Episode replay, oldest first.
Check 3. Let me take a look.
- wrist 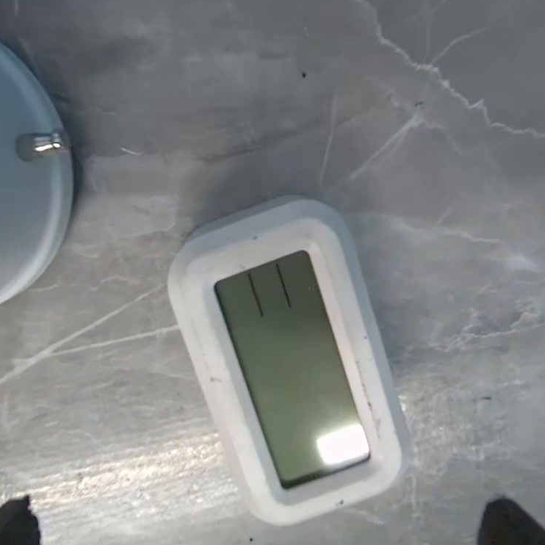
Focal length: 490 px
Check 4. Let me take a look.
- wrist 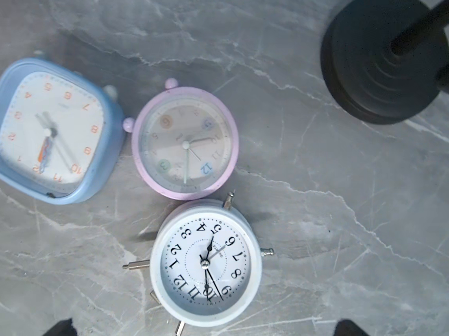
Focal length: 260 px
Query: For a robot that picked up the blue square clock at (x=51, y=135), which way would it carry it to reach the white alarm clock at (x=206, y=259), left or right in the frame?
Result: Right
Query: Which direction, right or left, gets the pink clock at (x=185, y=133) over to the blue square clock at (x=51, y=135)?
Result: Left
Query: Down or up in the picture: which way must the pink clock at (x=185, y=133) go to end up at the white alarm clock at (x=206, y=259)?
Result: Down
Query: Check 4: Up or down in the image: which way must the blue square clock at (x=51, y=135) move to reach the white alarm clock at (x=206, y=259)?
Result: Down
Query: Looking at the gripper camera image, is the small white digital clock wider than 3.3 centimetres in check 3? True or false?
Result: True
